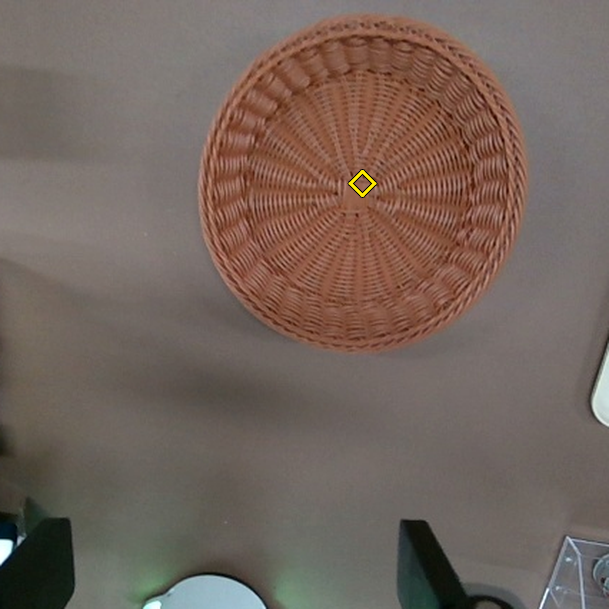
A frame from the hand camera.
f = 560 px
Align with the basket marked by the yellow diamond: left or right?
Right
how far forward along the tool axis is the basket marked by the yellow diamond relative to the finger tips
Approx. 0.403 m
